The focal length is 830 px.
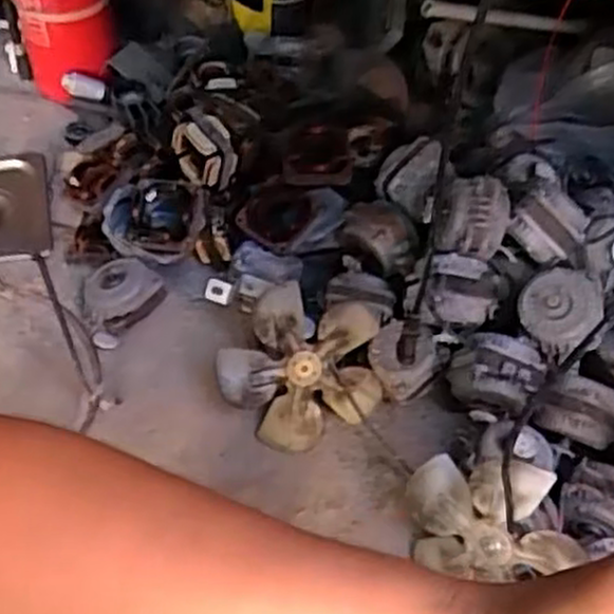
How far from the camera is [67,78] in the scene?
1196mm

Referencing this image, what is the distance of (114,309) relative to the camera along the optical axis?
97.2 centimetres

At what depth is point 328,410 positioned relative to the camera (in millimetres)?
932

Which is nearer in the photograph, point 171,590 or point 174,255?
point 171,590

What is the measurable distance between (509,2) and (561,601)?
116.1cm

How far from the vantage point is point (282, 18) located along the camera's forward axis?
4.517 feet

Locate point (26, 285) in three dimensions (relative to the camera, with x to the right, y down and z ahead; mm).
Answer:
(-346, -25, 1026)

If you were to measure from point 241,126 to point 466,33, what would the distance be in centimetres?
36.6

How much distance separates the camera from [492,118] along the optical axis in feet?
3.96

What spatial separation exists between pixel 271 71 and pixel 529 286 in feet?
1.67

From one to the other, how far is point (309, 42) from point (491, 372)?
0.65 m

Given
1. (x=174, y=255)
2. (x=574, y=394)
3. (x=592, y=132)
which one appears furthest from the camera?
(x=592, y=132)

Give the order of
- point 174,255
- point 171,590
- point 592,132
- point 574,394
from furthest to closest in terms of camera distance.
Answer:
point 592,132, point 174,255, point 574,394, point 171,590

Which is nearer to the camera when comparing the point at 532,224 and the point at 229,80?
the point at 532,224

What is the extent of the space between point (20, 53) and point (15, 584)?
1.14 meters

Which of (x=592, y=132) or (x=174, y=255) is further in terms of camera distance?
(x=592, y=132)

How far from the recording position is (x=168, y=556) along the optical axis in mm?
276

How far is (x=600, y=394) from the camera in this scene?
0.84m

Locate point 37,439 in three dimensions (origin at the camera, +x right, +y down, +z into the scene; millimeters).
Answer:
(-101, 50, 308)

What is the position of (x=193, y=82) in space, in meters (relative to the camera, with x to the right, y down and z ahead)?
(-0.162, -0.319, 1.215)

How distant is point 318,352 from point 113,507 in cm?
62.9

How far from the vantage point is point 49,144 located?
1200mm

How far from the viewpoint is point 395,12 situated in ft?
4.07
